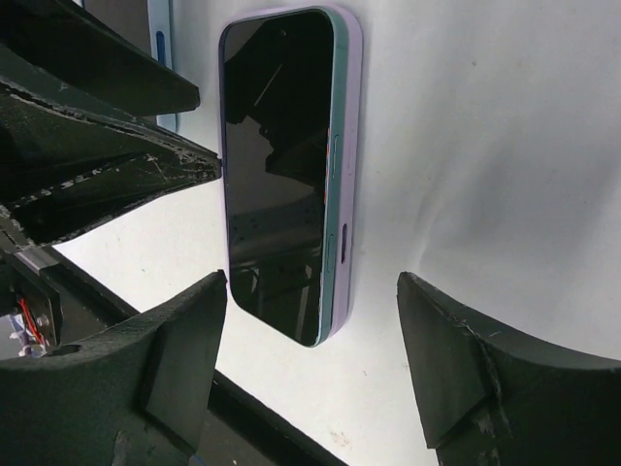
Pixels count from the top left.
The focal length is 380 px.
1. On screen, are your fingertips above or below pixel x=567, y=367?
Above.
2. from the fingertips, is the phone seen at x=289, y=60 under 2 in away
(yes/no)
No.
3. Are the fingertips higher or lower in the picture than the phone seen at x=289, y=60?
Lower.
